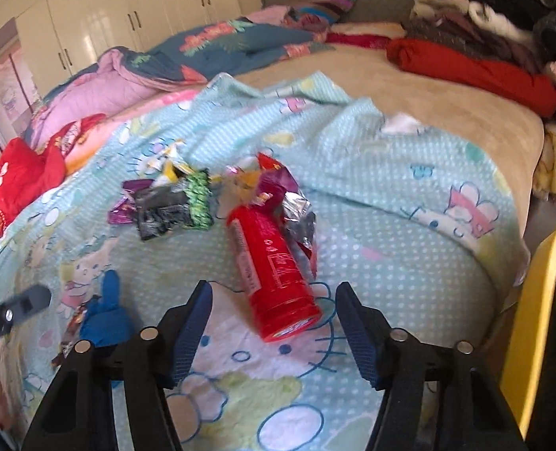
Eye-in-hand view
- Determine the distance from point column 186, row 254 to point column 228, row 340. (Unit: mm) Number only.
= 83
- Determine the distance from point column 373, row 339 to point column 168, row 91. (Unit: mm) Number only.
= 950
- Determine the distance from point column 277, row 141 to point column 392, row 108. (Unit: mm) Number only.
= 207
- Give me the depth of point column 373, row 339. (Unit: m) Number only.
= 0.072
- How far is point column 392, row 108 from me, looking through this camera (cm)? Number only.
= 31.6
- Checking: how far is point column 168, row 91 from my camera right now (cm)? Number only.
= 72.8
